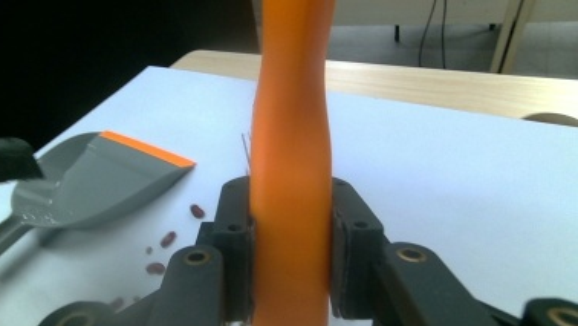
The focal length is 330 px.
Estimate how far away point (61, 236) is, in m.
0.332
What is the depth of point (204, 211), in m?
0.304
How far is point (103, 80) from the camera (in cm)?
92.7
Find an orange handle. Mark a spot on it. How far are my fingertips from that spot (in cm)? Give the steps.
Where the fingertips would meet: pixel (279, 202), depth ≈ 11.2 cm
Orange handle: pixel (291, 189), depth ≈ 8.2 cm
Forward = object depth - fingertip depth = 8.2 - 11.2 = -3.0 cm
Right of the fingertips ≈ 0.1 cm
Down from the fingertips ≈ -0.5 cm
Straight-line distance = √(forward² + right² + down²) = √((-3.0)² + 0.1² + (-0.5)²) = 3.0 cm
